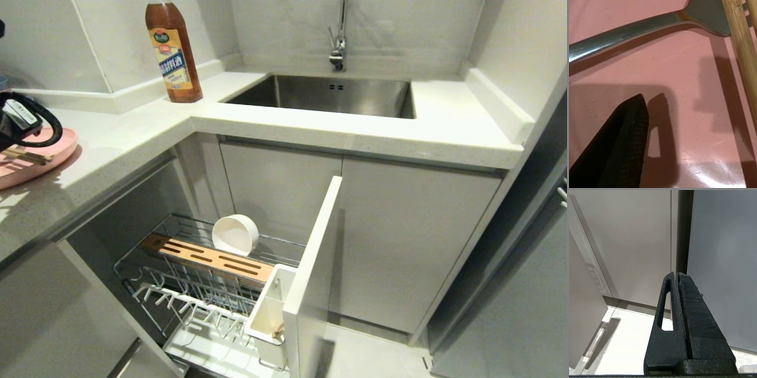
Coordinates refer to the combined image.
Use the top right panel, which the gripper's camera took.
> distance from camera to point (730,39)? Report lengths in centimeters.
16
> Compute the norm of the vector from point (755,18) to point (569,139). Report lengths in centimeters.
9
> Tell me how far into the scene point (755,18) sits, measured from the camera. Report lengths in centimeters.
13
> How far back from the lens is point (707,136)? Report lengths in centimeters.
14
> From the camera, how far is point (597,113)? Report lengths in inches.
6
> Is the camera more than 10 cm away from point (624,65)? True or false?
true
